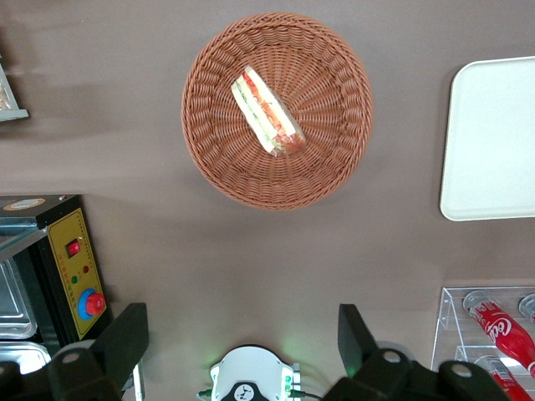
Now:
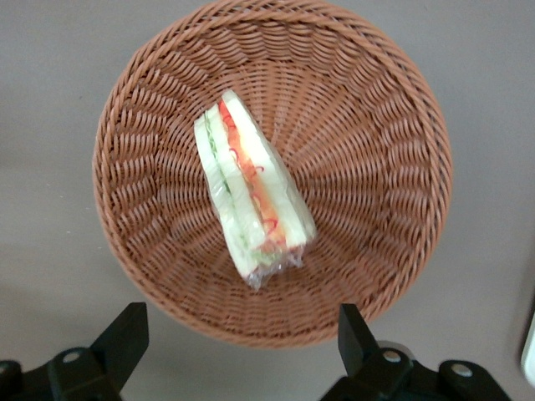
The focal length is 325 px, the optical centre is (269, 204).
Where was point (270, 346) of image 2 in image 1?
[288, 207]
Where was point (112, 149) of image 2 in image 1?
[190, 107]
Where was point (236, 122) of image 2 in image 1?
[254, 82]
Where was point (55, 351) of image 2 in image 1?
[162, 239]
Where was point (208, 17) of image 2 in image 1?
[234, 29]
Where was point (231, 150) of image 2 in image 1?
[254, 97]
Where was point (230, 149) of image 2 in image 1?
[253, 96]
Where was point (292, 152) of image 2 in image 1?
[286, 96]
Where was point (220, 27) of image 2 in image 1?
[240, 34]
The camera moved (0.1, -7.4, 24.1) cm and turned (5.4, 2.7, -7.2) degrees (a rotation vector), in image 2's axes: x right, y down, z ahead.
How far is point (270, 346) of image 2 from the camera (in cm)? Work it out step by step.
Match in image 1: (288, 207)
Lens distortion: small
With the camera's turn undone = (288, 207) rotated by (-5.4, -2.7, 7.2) degrees = (270, 239)
Parallax in y = 239 - 346 = -107 px
Pixels from centre = 239 - 204 = 35 px
Depth = (focal length * move down - pixels from centre * move ahead) / parallax = (325 * (-7.4) - 35 * 24.1) / (-107) = (-2405 - 843.5) / (-107) = -3248.5 / (-107) = 30.4 cm
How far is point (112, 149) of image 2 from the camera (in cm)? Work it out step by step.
Match in image 1: (190, 107)
Lens distortion: small
With the camera's turn undone = (190, 107) rotated by (-5.4, -2.7, 7.2) degrees = (187, 129)
Parallax in x = 187 - 112 = 75 px
Pixels from centre = 187 - 269 = -82 px
Depth = (focal length * move right - pixels from centre * move ahead) / parallax = (325 * 0.1 - (-82) * 24.1) / 75 = (32.5 - (-1976.2)) / 75 = 2008.7 / 75 = 26.8 cm
